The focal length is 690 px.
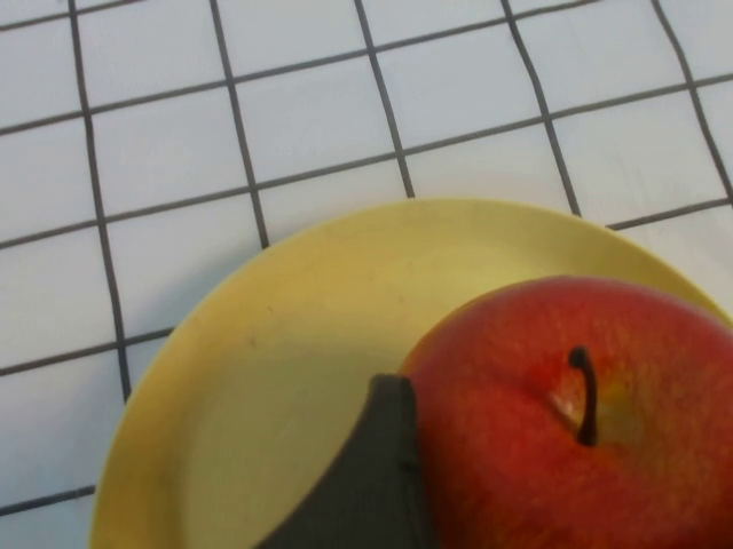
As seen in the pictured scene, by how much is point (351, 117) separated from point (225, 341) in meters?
0.090

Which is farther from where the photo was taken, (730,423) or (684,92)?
(684,92)

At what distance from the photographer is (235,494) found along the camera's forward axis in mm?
202

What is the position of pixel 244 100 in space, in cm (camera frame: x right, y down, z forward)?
(-4.1, -6.5, 24.4)

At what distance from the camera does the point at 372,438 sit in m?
0.087

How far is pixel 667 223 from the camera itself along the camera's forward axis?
22.2 centimetres

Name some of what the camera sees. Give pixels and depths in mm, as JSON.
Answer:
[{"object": "yellow plate", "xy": [274, 344], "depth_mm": 212}]

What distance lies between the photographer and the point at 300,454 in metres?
0.205

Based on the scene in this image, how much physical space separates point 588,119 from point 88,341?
180 mm

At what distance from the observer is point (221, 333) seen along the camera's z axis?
0.207 m

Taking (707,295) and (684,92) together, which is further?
(684,92)

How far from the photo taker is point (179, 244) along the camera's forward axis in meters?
0.229

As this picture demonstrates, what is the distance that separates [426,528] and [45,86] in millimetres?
236

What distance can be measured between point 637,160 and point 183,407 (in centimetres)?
16.4

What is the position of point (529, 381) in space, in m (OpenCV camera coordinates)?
(0.025, 0.015, 0.103)

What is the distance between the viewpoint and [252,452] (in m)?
0.205

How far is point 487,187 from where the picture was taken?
0.230 meters

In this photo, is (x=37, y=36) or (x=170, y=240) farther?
(x=37, y=36)
